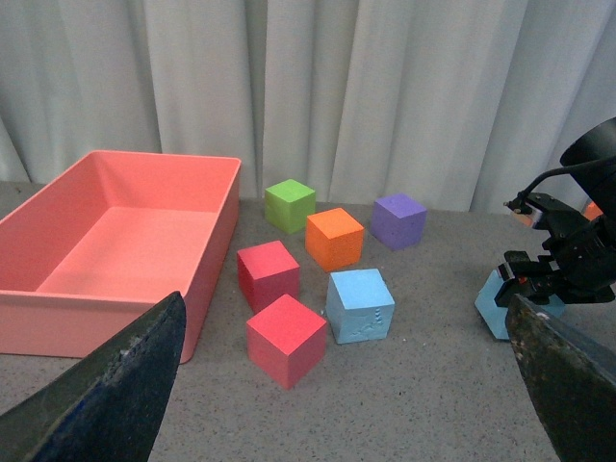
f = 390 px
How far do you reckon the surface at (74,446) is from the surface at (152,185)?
62.8 centimeters
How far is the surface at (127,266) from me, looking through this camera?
53.5 centimeters
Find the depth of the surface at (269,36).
54.9 centimeters
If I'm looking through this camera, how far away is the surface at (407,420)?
37.0 centimeters
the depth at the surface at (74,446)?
6.0 centimeters
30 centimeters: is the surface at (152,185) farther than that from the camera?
yes
